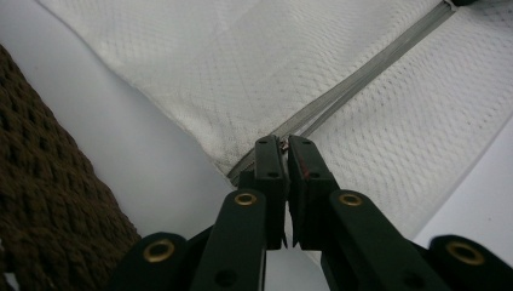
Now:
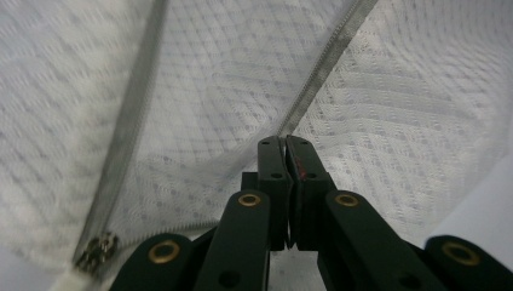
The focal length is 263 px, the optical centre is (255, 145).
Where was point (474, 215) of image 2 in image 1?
[487, 196]
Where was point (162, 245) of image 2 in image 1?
on the gripper
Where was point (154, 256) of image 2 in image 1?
on the gripper
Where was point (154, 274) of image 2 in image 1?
on the gripper
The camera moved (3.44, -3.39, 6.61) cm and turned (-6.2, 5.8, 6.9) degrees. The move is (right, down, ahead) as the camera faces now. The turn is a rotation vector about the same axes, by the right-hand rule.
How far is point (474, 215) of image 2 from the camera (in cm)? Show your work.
In image 1: (487, 196)
Lens distortion: small
Without the rotation = (487, 196) rotated by (6.2, -5.8, -6.9) degrees = (444, 140)
Disparity in y = 140 - 215 = -75 px
Pixels from centre = 140 - 145 = -5 px
Depth = (focal length * move down - pixels from centre * move ahead) / disparity = (263 * (-3.39) - (-5) * 6.61) / (-75) = (-891.57 - (-33.05)) / (-75) = -858.52 / (-75) = 11.4 cm
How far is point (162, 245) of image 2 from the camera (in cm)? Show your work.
In image 1: it moves with the camera, so can't triangulate
Depth ≈ 5.6 cm
